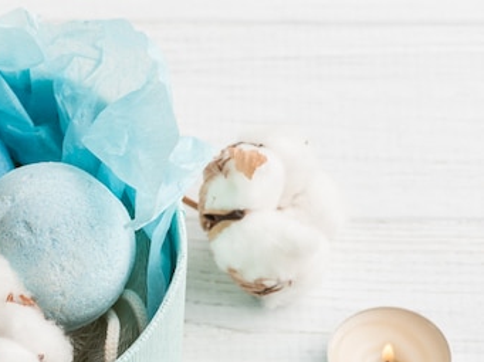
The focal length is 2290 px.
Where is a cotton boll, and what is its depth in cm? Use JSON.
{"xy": [266, 220], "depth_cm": 69.8}
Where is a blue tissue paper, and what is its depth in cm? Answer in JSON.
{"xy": [39, 104], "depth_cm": 70.2}
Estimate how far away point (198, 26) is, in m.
0.81
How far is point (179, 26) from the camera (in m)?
0.81
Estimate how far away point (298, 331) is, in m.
0.72
